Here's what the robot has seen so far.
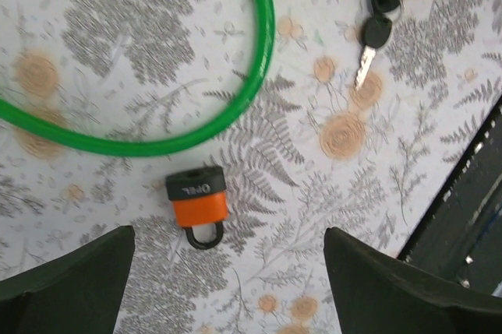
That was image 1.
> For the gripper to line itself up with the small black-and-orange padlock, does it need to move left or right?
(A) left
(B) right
(A)
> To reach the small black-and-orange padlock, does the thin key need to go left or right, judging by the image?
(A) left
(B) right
(A)
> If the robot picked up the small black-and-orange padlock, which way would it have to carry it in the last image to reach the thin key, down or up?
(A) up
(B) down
(A)
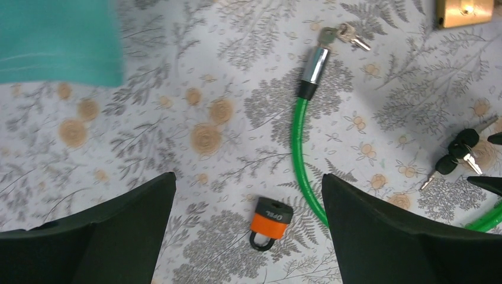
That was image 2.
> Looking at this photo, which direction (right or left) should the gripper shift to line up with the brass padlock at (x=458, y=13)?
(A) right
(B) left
(A)
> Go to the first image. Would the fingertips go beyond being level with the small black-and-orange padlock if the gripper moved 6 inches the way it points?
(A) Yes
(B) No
(A)
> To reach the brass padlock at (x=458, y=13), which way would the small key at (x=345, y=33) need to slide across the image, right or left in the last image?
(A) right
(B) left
(A)
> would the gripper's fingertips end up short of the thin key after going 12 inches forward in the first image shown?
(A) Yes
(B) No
(B)
